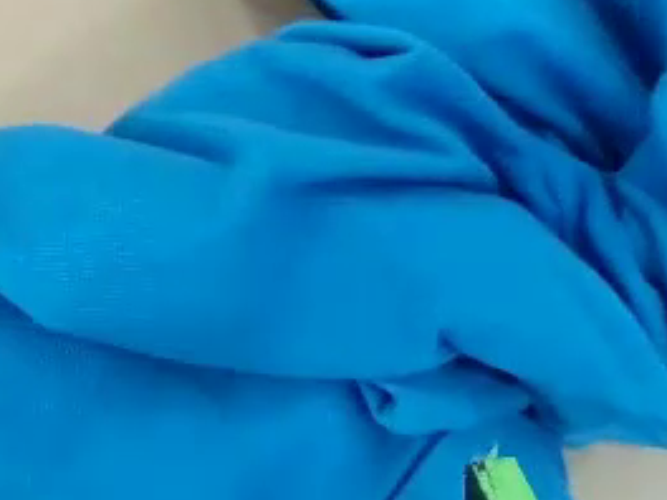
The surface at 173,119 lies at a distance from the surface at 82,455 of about 7.2 cm.
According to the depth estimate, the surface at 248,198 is 17.0 cm from the camera.
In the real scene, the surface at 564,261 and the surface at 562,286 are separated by 0.6 cm, point to point.
